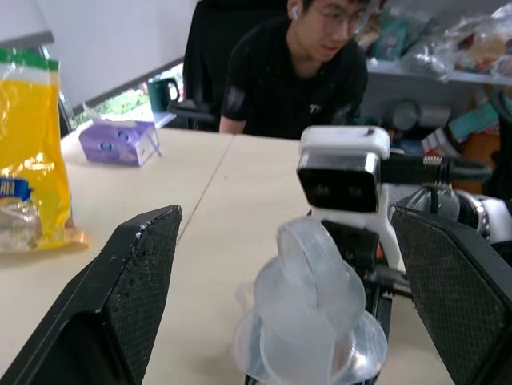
**Which of point column 466, row 61 and the person at column 296, row 64 is at the front, depth-wise?**
the person at column 296, row 64

**Give me the range from the camera to point column 117, row 337.**
approx. 6.1 cm

**If you measured straight from point column 112, row 355 to the person at column 296, row 64 with a ruler, what would you get?**
approx. 91.2 cm

**Is the camera closer to point column 167, row 161 than to point column 112, row 355?**
no

**Estimate the distance from the camera to point column 62, row 233.**
approx. 36.8 cm

**Nearer to camera: point column 498, row 231, or point column 315, row 309?**
point column 315, row 309

